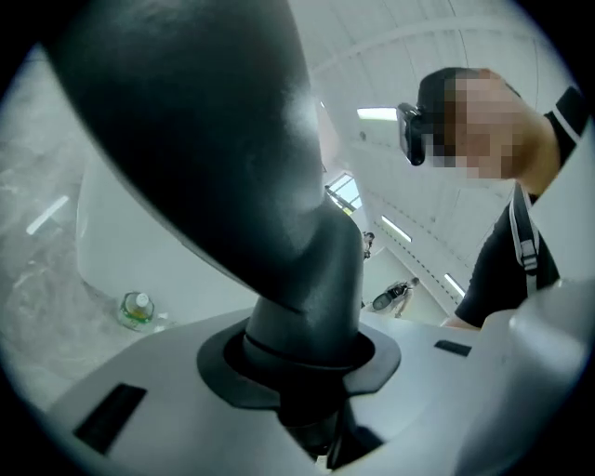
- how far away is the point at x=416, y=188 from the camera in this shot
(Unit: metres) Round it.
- Approximately 2.56 m.
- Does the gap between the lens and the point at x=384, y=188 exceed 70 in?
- Yep
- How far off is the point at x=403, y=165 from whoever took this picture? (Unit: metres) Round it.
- About 2.48 m.
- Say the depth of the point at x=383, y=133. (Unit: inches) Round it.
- Its depth is about 90 in.
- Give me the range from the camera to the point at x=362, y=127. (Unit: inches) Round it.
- About 105 in.
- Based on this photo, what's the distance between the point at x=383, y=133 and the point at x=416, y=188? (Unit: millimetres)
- Straight line: 1423 mm.
